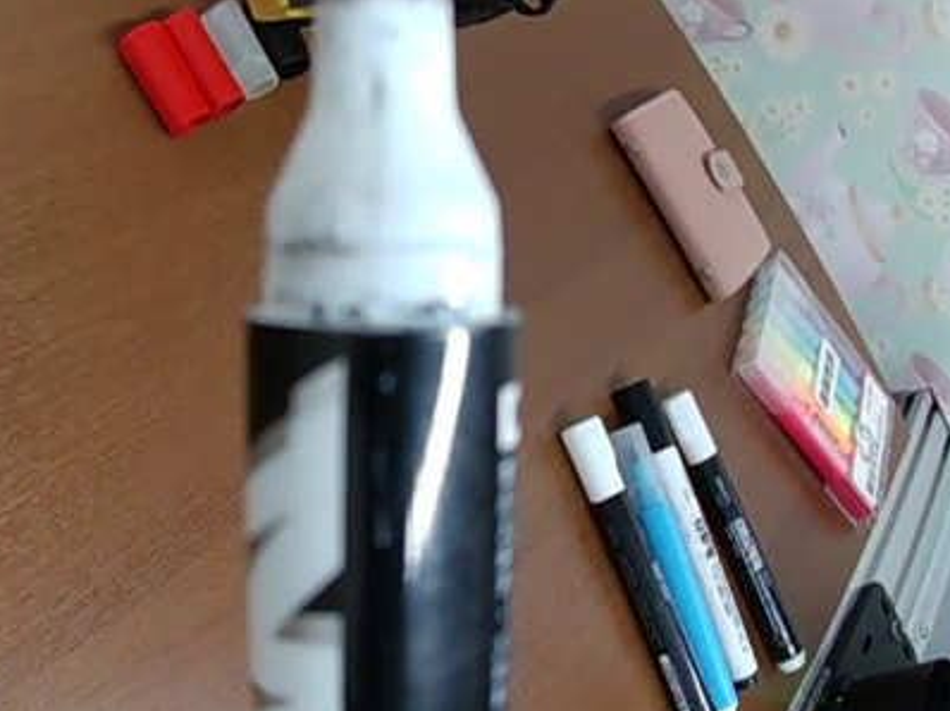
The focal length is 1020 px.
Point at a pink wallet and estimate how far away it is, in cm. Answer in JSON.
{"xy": [691, 175], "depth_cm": 50.4}
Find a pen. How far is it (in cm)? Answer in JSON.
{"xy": [585, 442], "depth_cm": 37.8}
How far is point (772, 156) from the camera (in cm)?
67.1
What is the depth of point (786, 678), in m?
0.412
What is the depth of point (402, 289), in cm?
4.8
